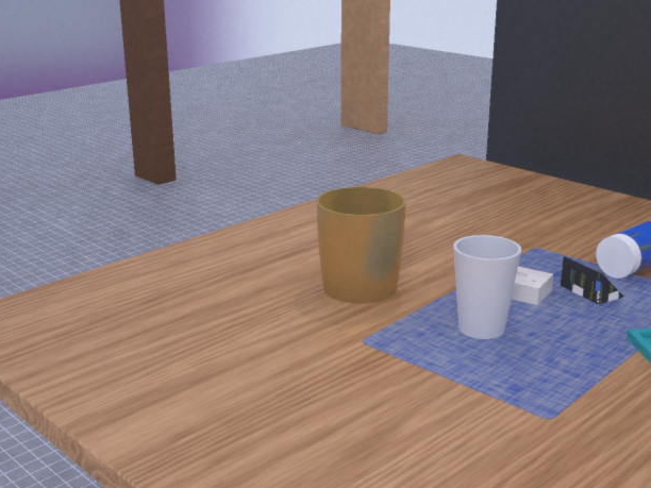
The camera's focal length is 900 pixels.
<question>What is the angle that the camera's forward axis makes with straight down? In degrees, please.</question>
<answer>68°</answer>
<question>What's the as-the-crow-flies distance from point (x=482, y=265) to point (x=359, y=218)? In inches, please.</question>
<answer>5.8 inches</answer>
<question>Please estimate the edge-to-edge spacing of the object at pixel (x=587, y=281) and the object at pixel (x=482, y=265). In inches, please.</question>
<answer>4.7 inches</answer>
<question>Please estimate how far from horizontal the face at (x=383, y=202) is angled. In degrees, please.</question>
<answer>89°</answer>
